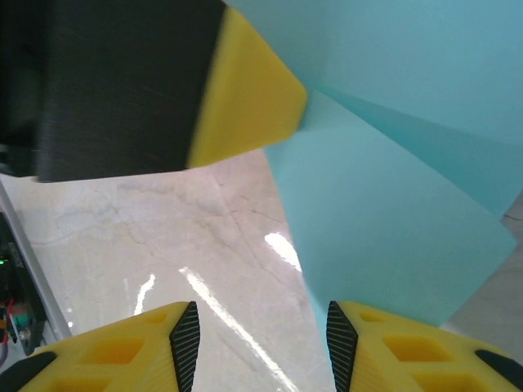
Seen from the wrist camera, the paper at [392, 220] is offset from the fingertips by 4 centimeters to the right.
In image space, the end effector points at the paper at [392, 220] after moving up.
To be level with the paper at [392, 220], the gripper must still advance 2 centimeters.
